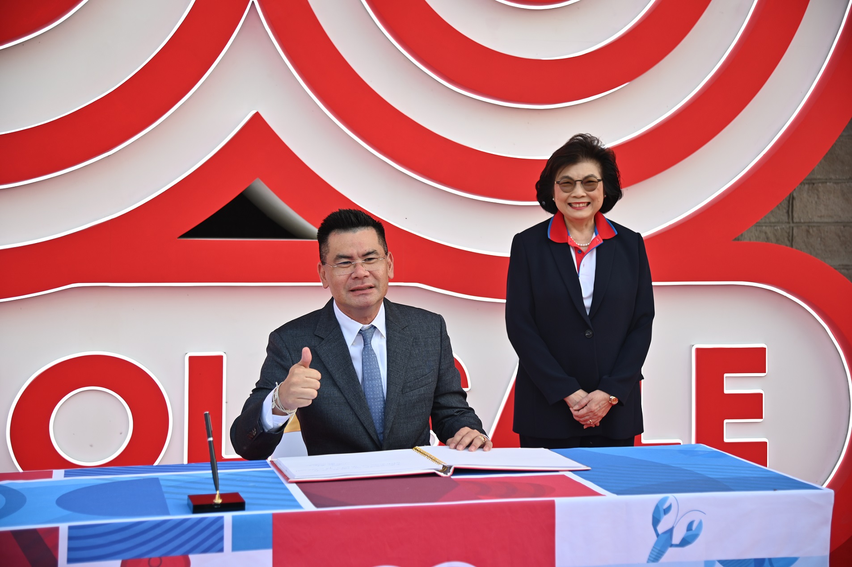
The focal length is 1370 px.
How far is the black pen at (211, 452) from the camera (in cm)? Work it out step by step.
Opposite edges: (207, 411), (218, 504)
Real span across the line of sight ≈ 17.7 cm
Span in pixels = √((218 - 207)² + (504 - 411)²) = 94 px
Depth = focal length · real span / span in pixels = 1370 · 17.7 / 94 = 258.0 cm
